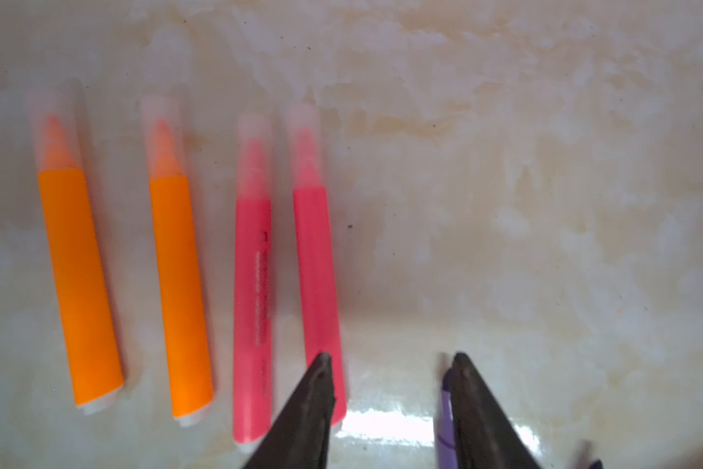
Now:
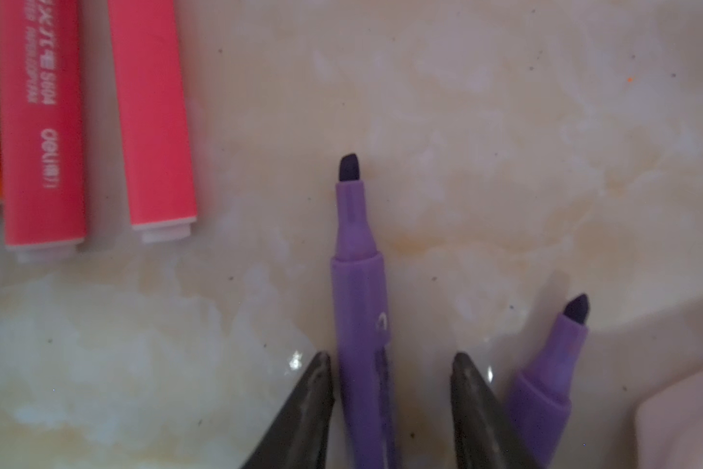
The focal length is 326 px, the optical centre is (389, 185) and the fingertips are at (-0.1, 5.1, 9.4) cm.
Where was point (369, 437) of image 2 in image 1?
out of view
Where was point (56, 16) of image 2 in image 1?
[262, 284]
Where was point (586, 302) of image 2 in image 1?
[601, 466]
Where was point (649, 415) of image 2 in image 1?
out of view
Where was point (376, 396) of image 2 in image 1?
out of view
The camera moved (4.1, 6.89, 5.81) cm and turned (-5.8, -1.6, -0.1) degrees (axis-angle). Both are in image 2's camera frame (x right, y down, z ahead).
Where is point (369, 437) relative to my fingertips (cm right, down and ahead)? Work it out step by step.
Same point in image 1: out of view, so can't triangulate
Depth ~ 8.7 cm
Right of the camera ~ -0.5 cm
Down from the camera ~ 6.3 cm
From the fingertips = (right, down, depth) - fingertips = (-0.5, 6.3, 8.7) - (-0.1, 5.1, 9.4) = (-0.4, 1.2, -0.7) cm
Between the fingers? yes
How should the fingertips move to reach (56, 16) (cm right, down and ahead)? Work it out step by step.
Same point in image 1: (262, 284)
Lens distortion: small, but non-square pixels can throw off triangulation
Depth ~ 9.0 cm
Right of the camera ~ -9.2 cm
Down from the camera ~ -4.4 cm
From the fingertips = (right, down, depth) - fingertips = (-9.2, -4.4, 9.0) - (-0.1, 5.1, 9.4) = (-9.1, -9.5, -0.4) cm
Between the fingers? no
